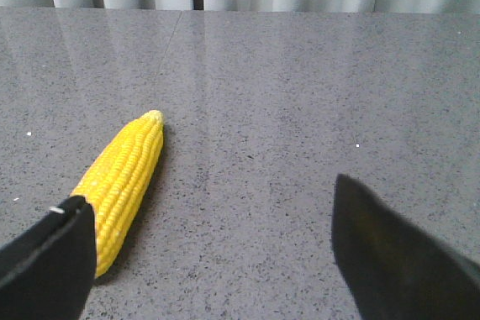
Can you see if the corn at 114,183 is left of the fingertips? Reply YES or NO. YES
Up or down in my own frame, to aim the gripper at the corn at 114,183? down
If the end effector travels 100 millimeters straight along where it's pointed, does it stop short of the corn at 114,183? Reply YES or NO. YES
